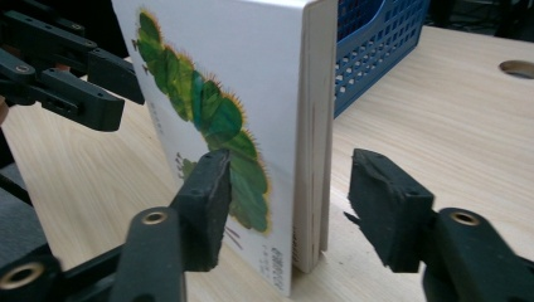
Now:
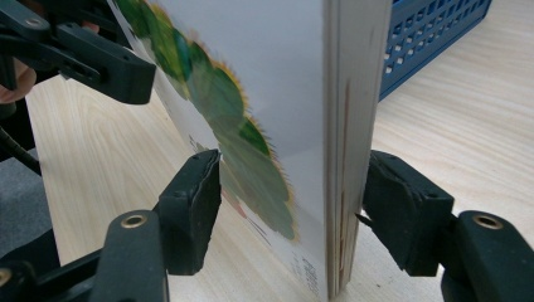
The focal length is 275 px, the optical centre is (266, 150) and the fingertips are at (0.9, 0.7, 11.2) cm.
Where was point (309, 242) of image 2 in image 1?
[279, 229]
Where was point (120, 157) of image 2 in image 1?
[108, 174]
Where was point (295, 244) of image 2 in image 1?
[267, 236]
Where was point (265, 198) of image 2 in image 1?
[246, 196]
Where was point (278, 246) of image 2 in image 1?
[250, 244]
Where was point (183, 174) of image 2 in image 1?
[197, 172]
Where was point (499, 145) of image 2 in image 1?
[428, 148]
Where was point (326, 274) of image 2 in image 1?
[291, 257]
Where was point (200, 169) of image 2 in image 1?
[214, 167]
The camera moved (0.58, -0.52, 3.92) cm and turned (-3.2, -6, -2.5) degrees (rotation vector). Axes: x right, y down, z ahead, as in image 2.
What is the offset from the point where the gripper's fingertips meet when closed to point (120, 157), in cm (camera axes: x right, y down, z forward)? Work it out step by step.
Match in image 1: (108, 174)
Lens distortion: small
With the camera's turn undone = (108, 174) rotated by (3.2, 6, 2.5) degrees = (144, 152)
Shift in x = 144 - 120 = 24 px
Pixels from centre = 144 - 266 = -122 px
Depth = (focal length * move right - pixels from centre * move ahead) / shift = (275 * 0.58 - (-122) * 3.92) / 24 = (159.5 - (-478.24)) / 24 = 637.74 / 24 = 26.6 cm
Right of the camera: about -14.3 cm
Down from the camera: about 0.7 cm
From the fingertips = (right, down, depth) - fingertips = (-14.3, 0.7, 26.6) - (0.9, 0.7, 11.2) = (-15.2, 0.0, 15.4) cm
Between the fingers? no
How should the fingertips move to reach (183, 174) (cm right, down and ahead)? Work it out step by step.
Match in image 1: (197, 172)
Lens distortion: small
With the camera's turn undone = (197, 172) rotated by (3.2, 6, 2.5) degrees = (227, 154)
Shift in x = 227 - 183 = 44 px
Pixels from centre = 227 - 266 = -39 px
Depth = (focal length * move right - pixels from centre * move ahead) / shift = (275 * 0.58 - (-39) * 3.92) / 44 = (159.5 - (-152.88)) / 44 = 312.38 / 44 = 7.1 cm
Right of the camera = (x - centre x) * depth / focal length = (183 - 266) * 7.1 / 275 = -2.1 cm
Down from the camera = (y - centre y) * depth / focal length = (174 - 150) * 7.1 / 275 = 0.6 cm
From the fingertips = (right, down, depth) - fingertips = (-2.1, 0.6, 7.1) - (0.9, 0.7, 11.2) = (-3.0, -0.1, -4.1) cm
Between the fingers? maybe
